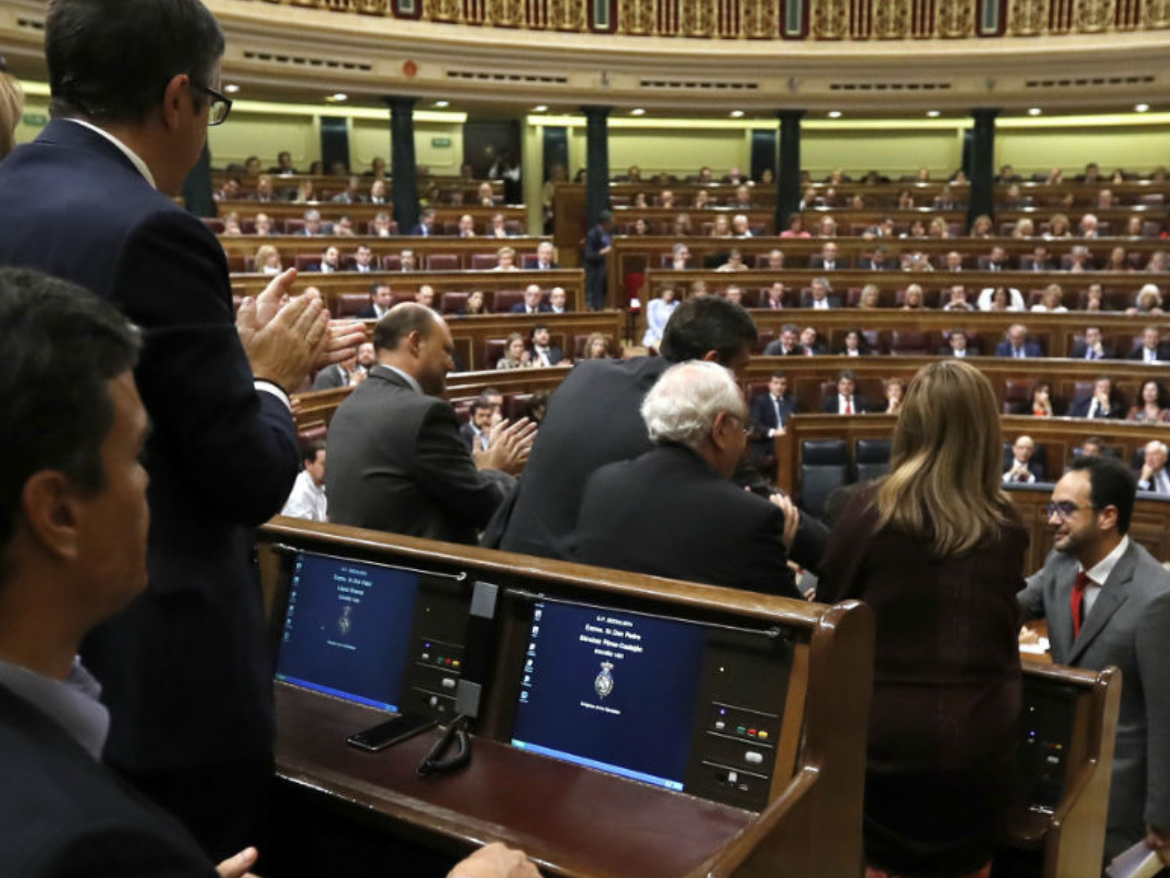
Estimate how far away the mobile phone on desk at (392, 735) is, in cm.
142.7
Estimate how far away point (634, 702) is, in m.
1.33
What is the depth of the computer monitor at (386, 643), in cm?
160.4
